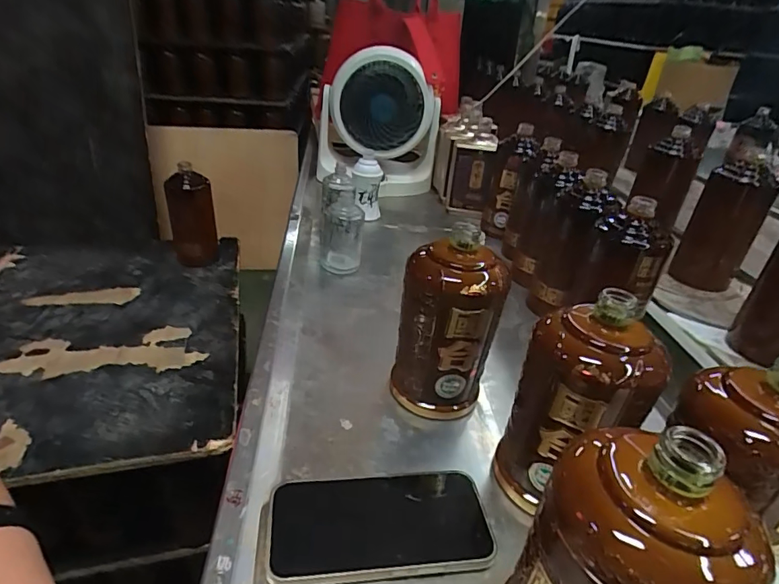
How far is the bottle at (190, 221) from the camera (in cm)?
89.7
